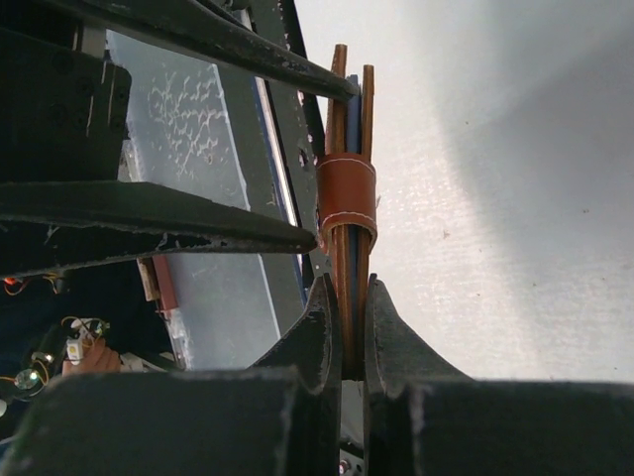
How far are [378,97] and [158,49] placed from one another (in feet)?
1.293

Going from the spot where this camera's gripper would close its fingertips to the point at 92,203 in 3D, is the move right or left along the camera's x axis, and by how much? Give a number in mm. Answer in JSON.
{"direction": "left", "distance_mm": 69}

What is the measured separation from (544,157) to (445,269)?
0.083 meters

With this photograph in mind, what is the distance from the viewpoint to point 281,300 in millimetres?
395

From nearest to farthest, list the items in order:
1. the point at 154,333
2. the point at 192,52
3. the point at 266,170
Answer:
the point at 192,52
the point at 266,170
the point at 154,333

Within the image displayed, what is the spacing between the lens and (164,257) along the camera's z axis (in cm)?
68.9

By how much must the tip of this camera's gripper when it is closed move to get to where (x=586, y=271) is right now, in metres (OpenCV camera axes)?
(0.101, -0.003, 0.021)

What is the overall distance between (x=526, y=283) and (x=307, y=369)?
0.157 meters

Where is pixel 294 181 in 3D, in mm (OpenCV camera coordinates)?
(-17, -45, 345)

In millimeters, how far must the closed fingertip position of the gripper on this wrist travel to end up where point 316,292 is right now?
29

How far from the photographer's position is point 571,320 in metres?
0.179

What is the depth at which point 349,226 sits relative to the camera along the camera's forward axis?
0.381 ft

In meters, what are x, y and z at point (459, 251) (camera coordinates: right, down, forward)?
(0.077, 0.007, 0.224)

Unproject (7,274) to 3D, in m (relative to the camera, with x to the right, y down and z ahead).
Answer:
(-0.072, 0.008, 0.107)

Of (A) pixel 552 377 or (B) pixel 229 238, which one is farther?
(A) pixel 552 377

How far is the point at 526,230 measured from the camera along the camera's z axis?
18.9 centimetres

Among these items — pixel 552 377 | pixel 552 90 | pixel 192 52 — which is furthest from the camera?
pixel 552 377

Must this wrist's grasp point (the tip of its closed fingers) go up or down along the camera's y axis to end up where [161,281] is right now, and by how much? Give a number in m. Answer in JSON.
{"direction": "down", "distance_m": 0.049}

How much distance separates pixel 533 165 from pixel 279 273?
254 millimetres

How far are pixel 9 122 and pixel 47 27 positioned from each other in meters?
0.032

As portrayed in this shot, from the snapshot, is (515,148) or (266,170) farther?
(266,170)

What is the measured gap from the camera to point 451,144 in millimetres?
215

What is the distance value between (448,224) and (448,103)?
63 mm

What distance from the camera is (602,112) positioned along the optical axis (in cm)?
15.3

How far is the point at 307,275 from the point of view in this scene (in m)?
0.352

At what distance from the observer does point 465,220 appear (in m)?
0.217
